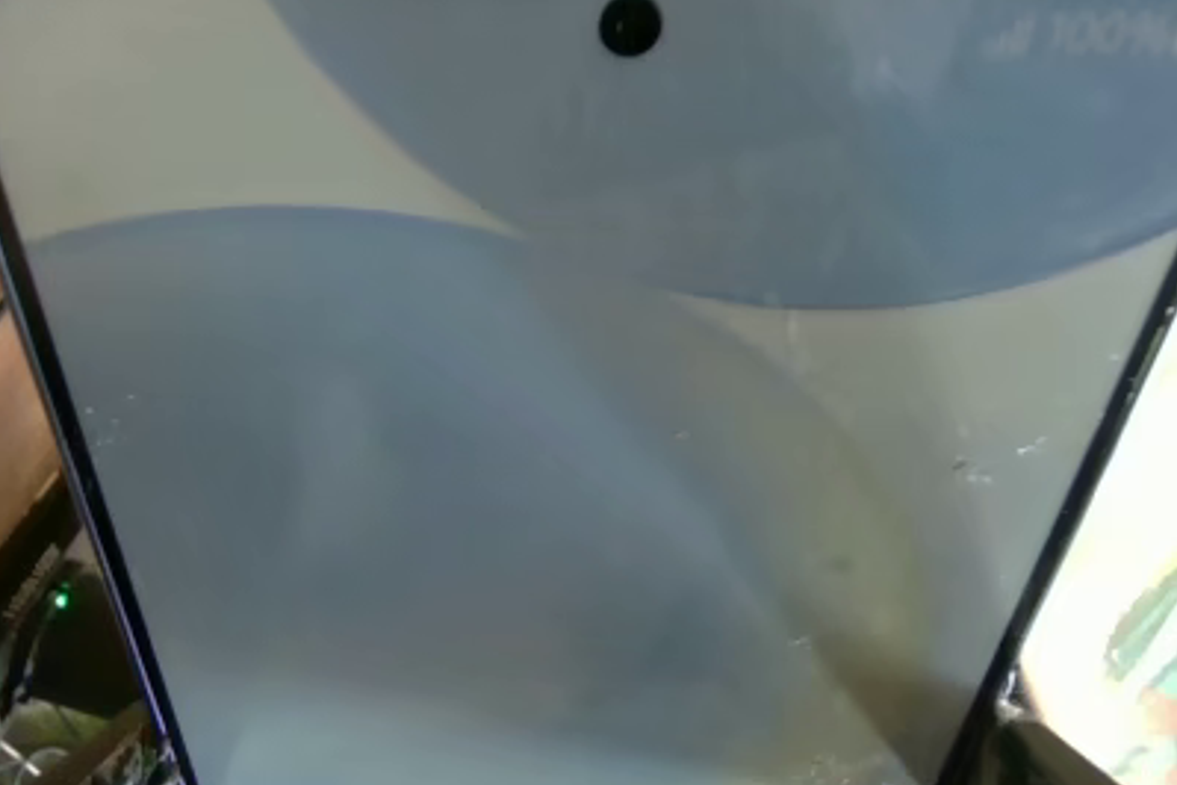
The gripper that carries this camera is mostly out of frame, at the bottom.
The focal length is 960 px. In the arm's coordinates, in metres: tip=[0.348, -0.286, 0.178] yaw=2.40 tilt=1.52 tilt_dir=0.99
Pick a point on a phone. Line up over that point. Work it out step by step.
Phone: at (597, 237)
Spot straight below the gripper: (521, 751)
Error right in the image ≈ 0.051 m
Error up in the image ≈ 0.020 m
Image right, in the arm's axes = (cos(yaw), sin(yaw)) = (cos(2.40), sin(2.40)) = (-0.737, 0.675)
Image up, in the arm's axes = (-sin(yaw), cos(yaw)) = (-0.675, -0.737)
Move = error right × image right + error up × image up = 0.051 × (-0.737, 0.675) + 0.020 × (-0.675, -0.737) = (-0.051, 0.020) m
New position = tip + move = (0.348, -0.286) + (-0.051, 0.020) = (0.297, -0.266) m
Distance to move = √((-0.051)² + 0.020²) = 0.055 m
Already lined up (within 0.02 m)? 0.055 ≥ 0.02, so no
